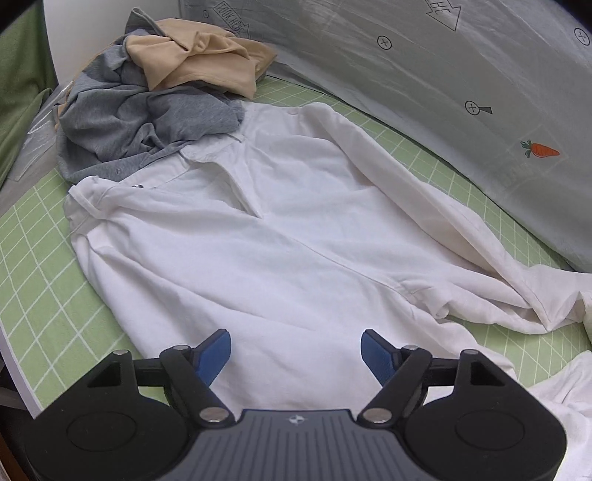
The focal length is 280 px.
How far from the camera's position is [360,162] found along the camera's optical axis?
12.49 inches

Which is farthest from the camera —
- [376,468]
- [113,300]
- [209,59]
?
[209,59]

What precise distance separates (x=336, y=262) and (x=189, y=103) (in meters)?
0.271

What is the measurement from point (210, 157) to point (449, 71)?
41.5cm

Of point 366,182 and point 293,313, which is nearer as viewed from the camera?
point 293,313

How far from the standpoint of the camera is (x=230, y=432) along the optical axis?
0.053m

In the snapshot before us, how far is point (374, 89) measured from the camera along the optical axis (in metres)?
0.438

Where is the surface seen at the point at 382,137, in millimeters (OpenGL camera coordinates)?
(154, 233, -432)

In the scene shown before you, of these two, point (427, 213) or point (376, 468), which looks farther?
point (427, 213)

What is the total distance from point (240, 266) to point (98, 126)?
26.8 cm

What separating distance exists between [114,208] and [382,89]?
1.623ft

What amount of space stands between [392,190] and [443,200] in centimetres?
6.4

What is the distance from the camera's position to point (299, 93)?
1.570ft

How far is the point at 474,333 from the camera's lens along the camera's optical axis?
9.96 inches

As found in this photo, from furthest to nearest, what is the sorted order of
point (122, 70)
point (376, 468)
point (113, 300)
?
1. point (122, 70)
2. point (113, 300)
3. point (376, 468)

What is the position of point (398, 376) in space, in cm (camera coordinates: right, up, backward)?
(3.2, -3.4, -7.6)

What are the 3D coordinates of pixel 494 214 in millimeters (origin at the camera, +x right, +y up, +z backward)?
(359, 97, -391)

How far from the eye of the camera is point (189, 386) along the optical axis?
70 mm

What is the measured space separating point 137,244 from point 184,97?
21.1cm

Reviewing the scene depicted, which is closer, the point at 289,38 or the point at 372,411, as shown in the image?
the point at 372,411

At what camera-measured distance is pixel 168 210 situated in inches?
9.16

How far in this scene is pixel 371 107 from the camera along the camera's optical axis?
464 mm

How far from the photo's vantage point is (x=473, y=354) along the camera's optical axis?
8.3 cm
